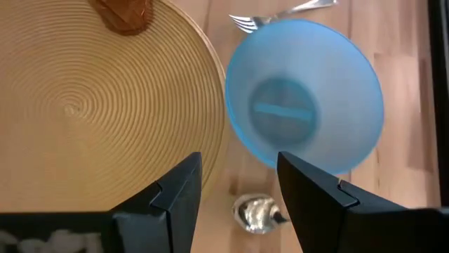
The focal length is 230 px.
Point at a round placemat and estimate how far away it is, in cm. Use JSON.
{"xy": [113, 102], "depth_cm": 26.8}
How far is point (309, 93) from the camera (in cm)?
30.8
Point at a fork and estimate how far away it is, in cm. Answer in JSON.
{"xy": [248, 24], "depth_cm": 31.8}
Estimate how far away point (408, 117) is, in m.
0.320
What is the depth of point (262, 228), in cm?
24.7
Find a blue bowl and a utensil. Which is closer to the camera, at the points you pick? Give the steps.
Blue bowl: at (304, 102), depth ~ 30.3 cm
Utensil: at (256, 211), depth ~ 24.5 cm
Depths: 24.5 < 30.3
Answer: utensil
